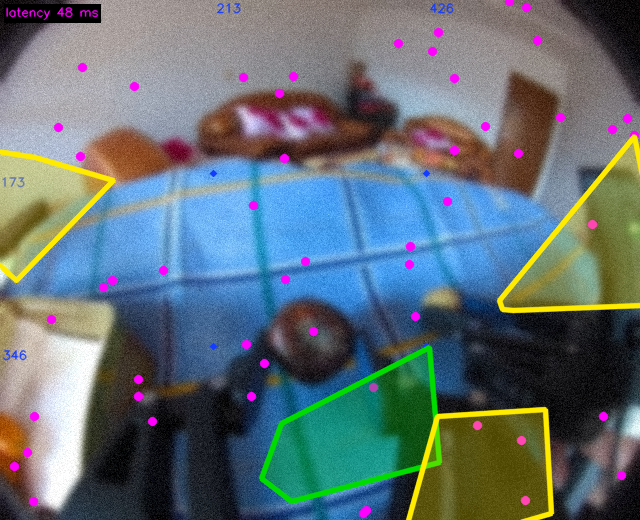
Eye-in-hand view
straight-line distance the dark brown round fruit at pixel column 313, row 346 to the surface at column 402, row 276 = 4.7 inches
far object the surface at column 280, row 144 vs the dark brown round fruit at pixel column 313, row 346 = the surface at column 280, row 144
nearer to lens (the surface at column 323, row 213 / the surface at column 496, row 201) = the surface at column 323, row 213
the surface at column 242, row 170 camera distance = 8.0 inches
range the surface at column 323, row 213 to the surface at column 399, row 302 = 3.7 inches
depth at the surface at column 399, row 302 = 7.0 inches
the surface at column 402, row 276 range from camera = 7.5 inches
